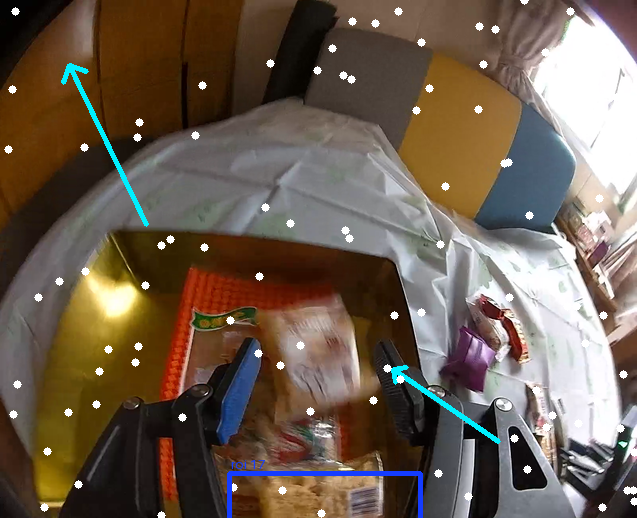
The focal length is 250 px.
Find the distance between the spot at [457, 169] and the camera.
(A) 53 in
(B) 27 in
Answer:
B
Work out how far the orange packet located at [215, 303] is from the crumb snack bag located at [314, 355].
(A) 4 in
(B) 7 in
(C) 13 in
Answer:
A
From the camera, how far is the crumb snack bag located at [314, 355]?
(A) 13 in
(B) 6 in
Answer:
B
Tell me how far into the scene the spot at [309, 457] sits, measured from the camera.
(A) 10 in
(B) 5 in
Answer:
B
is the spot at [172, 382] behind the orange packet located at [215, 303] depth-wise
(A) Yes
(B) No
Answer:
B
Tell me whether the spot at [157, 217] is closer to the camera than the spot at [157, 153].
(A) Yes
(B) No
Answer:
A
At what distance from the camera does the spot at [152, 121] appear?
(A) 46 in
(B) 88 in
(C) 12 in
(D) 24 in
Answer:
D
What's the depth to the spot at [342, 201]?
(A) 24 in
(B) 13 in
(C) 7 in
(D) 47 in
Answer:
B
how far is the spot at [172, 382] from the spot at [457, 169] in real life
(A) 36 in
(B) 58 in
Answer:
A
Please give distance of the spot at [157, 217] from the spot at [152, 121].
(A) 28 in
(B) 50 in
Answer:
A
